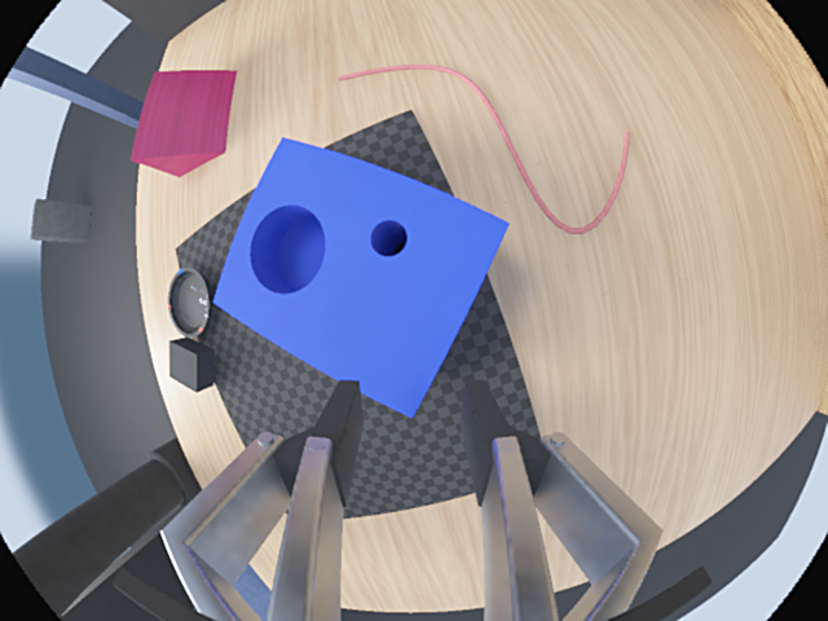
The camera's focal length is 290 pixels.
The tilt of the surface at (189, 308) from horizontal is 0°.
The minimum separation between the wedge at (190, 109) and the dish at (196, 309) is 0.110 m.
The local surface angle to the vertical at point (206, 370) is 0°.
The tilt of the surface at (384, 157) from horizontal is 0°.
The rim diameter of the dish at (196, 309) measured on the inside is 0.060 m.
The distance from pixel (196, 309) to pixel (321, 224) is 0.190 m.
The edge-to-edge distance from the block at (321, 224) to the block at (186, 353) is 0.085 m.
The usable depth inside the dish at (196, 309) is 0.009 m.
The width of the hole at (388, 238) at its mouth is 0.019 m.
